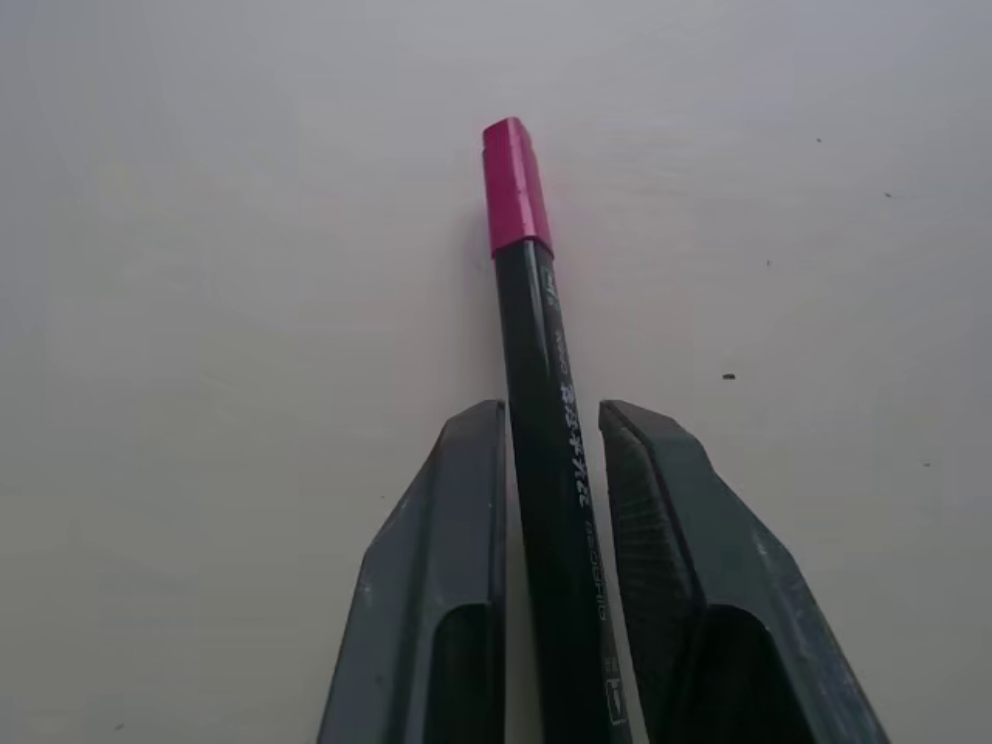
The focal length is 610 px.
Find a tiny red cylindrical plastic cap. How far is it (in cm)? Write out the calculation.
Location: (515, 200)
Edges: (485, 188), (539, 183)
Size in pixels = √((539 - 485)² + (188 - 183)²) = 54 px
Actual size ≈ 1.1 cm
Depth = focal length · actual size / size in pixels = 610 · 1.1 / 54 = 12.4 cm
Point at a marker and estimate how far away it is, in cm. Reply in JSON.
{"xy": [583, 706], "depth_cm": 8.3}
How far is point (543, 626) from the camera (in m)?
0.090
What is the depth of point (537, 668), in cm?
9.1
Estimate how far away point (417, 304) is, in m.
0.122
